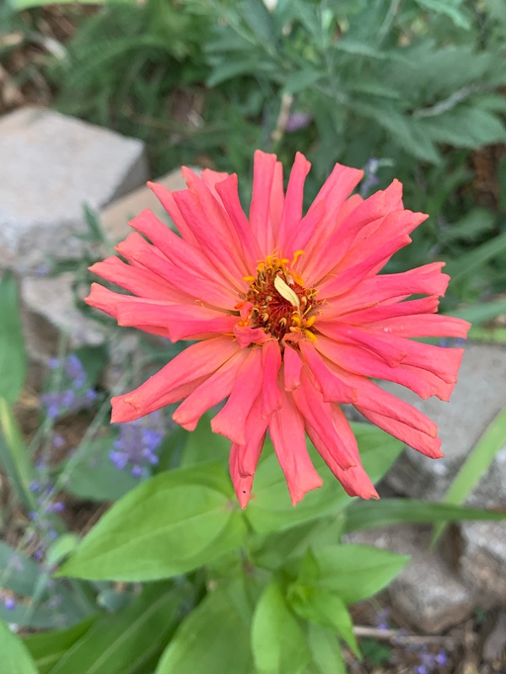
Lengthwise, the flower petal @ 175,378 comes in at around 0.036 m.
The span of the coral pink flower @ 282,319 from edge to edge is 0.092 m.
The width of the flower petal @ 175,378 is 0.009 m.
